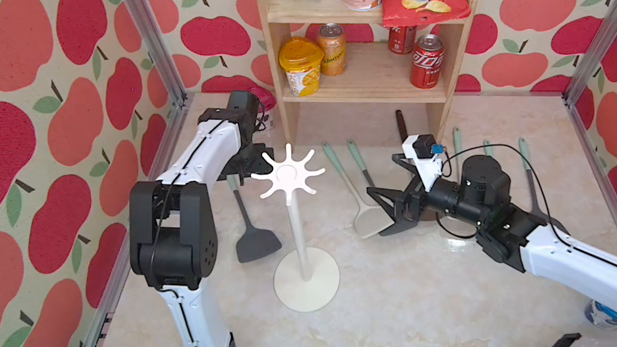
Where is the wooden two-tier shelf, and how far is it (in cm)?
(373, 73), 98.8 cm
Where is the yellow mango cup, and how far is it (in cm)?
(301, 57), 86.6 cm
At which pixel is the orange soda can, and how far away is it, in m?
(331, 36), 0.903 m
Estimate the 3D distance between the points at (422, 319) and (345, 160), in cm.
42.6
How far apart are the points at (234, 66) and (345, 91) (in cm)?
42.3
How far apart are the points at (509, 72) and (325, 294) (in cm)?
81.8
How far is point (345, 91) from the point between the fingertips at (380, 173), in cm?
26.1
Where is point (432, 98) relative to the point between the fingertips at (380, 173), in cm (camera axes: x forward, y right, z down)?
17.1, 13.0, -15.4
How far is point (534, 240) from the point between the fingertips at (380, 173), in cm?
28.6
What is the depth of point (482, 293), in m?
0.866
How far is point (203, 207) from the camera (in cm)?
51.9
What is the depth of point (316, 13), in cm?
77.5
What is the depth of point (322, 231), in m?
0.962
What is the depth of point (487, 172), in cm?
61.1
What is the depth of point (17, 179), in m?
0.670
